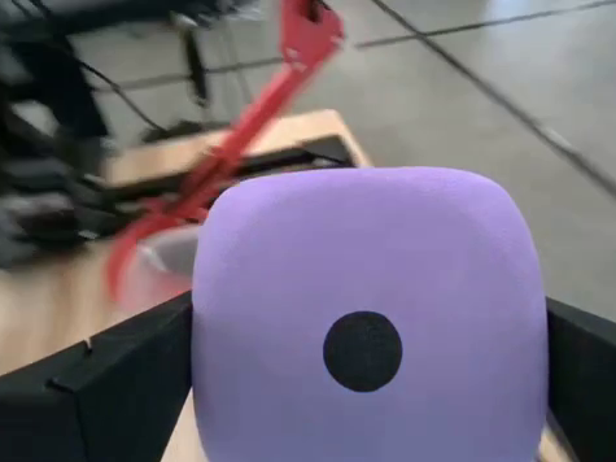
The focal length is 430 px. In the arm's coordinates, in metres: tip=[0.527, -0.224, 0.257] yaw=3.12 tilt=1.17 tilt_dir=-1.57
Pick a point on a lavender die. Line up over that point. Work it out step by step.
Lavender die: at (361, 312)
Where the gripper would land: (365, 307)
Error right in the image: about -0.002 m
Error up in the image: about -0.013 m
Image right, in the arm's axes = (cos(yaw), sin(yaw)) = (cos(3.12), sin(3.12)) = (-1.000, 0.022)
Image up, in the arm's axes = (-sin(yaw), cos(yaw)) = (-0.022, -1.000)
Move = error right * image right + error up * image up = -0.002 * (-1.000, 0.022) + (-0.013) * (-0.022, -1.000) = (0.002, 0.013) m
Target = tip + move = (0.527, -0.224) + (0.002, 0.013) = (0.529, -0.211) m
Length of the move = sqrt(0.002^2 + 0.013^2) = 0.013 m
Lined up already (within 0.02 m)? 0.013 < 0.02, so yes
